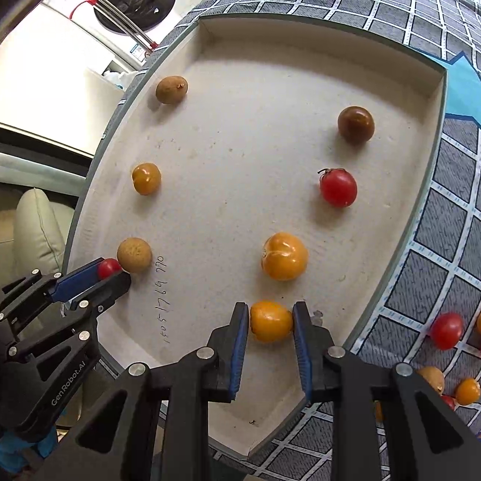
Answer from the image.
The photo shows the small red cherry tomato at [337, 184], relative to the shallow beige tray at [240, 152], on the right.
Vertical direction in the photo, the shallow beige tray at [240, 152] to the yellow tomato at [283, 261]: down.
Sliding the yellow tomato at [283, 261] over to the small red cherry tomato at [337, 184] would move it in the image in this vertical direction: up.
